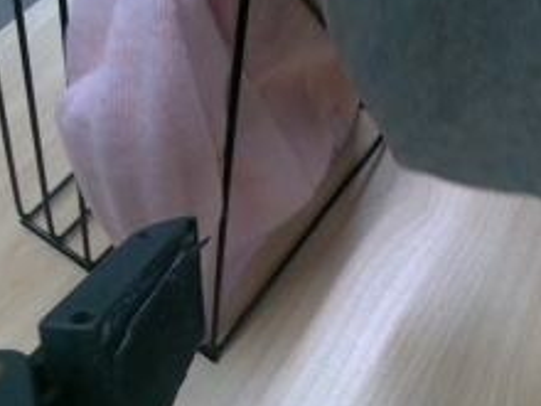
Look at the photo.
- From this vantage point, how far off is the surface at (84, 72)? Answer in a sentence.
- Looking through the camera, the surface at (84, 72) is about 0.184 metres away.
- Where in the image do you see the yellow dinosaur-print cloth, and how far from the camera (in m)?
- I can't tell, because I don't see any yellow dinosaur-print cloth.
- Compute the norm of the vector from the surface at (274, 20) to the surface at (79, 360). Answer in a sentence.
- distance from the surface at (274, 20) to the surface at (79, 360) is roughly 0.155 metres
